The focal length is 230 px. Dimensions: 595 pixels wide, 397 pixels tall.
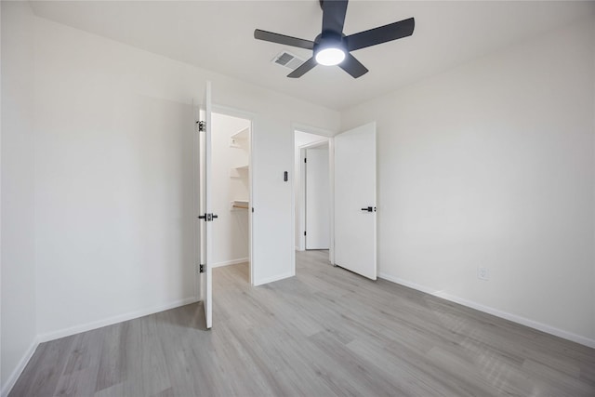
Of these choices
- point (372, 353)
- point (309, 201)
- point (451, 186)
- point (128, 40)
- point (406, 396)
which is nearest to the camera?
point (406, 396)

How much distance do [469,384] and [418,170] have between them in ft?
6.57

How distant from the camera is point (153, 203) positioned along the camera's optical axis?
7.02 ft

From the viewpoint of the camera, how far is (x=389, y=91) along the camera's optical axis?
294cm

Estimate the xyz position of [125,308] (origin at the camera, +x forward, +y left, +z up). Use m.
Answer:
(2.00, 1.52, -0.97)

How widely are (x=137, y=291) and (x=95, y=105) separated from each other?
5.37ft

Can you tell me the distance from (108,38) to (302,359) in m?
2.99

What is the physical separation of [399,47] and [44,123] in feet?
9.68

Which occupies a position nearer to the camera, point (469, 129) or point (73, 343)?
point (73, 343)

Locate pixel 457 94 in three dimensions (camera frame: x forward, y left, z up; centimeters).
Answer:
(236, -167, 108)

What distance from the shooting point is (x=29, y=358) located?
1.52m

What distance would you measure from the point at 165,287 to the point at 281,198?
159cm

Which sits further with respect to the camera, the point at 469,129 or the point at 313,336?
the point at 469,129

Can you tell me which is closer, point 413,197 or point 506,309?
point 506,309

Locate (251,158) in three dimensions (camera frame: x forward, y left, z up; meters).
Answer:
(2.78, 0.56, 0.49)

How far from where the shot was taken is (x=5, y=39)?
1.34 meters

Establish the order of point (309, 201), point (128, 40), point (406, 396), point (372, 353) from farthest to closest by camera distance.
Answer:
point (309, 201), point (128, 40), point (372, 353), point (406, 396)

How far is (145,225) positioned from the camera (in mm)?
2100

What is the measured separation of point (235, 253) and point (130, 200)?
1.96 metres

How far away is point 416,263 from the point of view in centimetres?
270

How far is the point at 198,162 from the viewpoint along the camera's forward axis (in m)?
2.30

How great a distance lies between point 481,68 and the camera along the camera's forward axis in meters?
2.19

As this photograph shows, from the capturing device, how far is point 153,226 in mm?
2143
